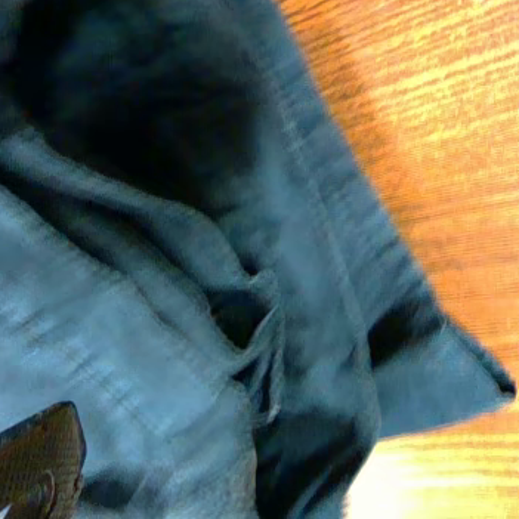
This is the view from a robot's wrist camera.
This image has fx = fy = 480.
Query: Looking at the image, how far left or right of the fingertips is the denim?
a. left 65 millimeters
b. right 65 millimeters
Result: a
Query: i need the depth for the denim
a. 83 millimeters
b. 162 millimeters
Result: b
